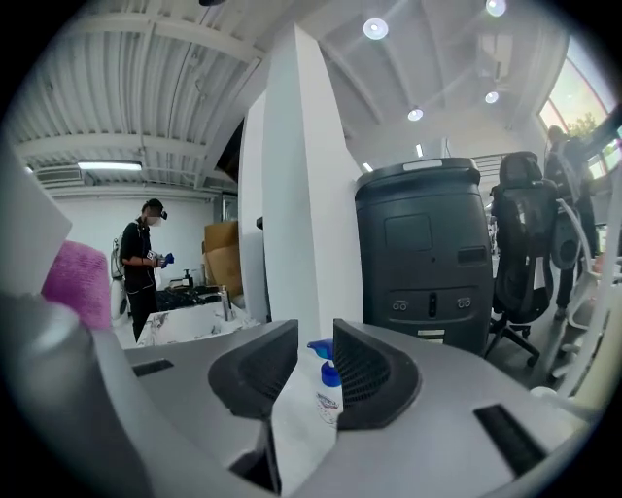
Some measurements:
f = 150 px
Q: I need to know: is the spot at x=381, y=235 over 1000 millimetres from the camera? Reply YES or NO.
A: NO
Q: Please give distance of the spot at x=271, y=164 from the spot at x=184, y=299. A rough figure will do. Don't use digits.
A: one thousand one hundred ninety-five millimetres
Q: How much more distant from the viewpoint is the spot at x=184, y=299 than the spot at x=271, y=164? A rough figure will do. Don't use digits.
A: four hundred eighty-six millimetres
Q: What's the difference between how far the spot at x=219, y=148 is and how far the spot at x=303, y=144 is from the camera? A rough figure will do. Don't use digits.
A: one thousand three hundred seventy-nine millimetres
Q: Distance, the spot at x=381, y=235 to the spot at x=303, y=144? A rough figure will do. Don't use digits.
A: three hundred eighty-two millimetres
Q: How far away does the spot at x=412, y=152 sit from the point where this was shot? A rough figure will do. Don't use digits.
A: four thousand fifty-seven millimetres
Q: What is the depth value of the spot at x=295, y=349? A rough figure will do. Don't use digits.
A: ninety-nine millimetres
